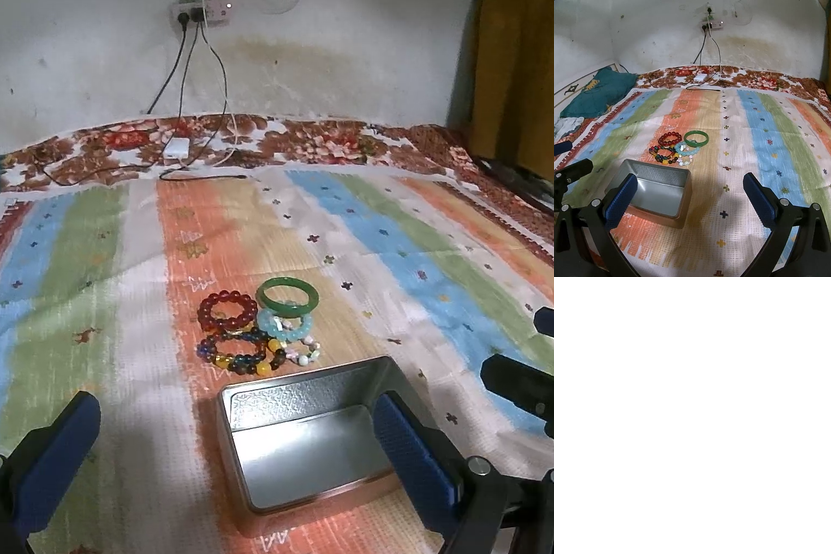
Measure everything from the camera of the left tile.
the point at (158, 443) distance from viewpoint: 23.0 centimetres
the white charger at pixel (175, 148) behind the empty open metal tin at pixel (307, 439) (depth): 60.8 centimetres
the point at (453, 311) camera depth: 42.2 centimetres
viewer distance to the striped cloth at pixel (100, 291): 36.4 centimetres
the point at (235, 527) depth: 18.5 centimetres
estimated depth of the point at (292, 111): 108.5 centimetres
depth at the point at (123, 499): 18.2 centimetres
